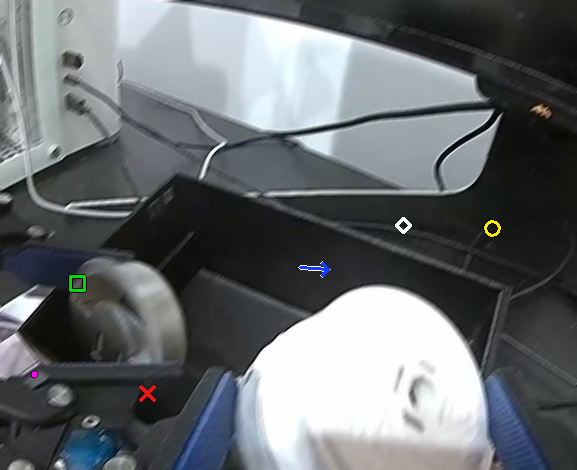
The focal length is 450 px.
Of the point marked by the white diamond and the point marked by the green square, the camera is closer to the point marked by the green square.
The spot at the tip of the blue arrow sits 0.234 m from the camera.
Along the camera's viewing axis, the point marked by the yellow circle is 0.348 m out.
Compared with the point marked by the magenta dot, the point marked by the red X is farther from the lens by 0.026 m.
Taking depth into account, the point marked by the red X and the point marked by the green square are 0.059 m apart.
